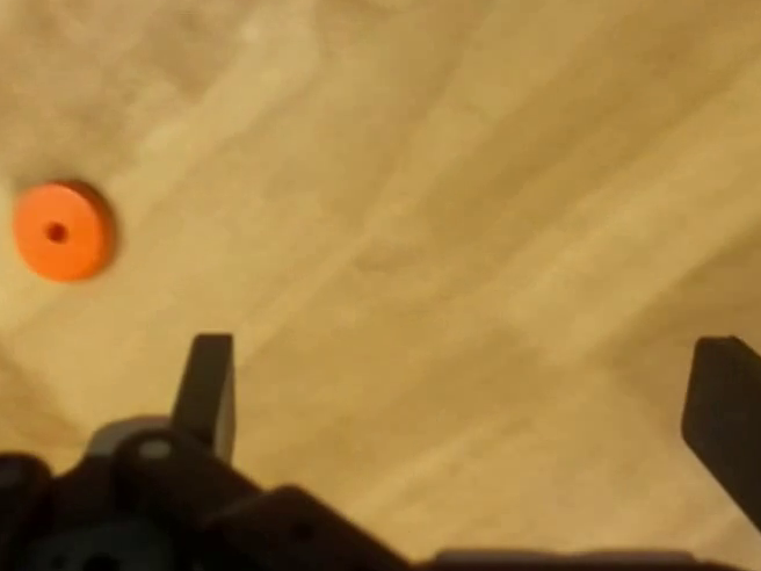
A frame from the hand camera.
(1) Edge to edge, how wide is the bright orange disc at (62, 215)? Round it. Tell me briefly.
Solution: Width-wise, the bright orange disc at (62, 215) comes in at 4 centimeters.
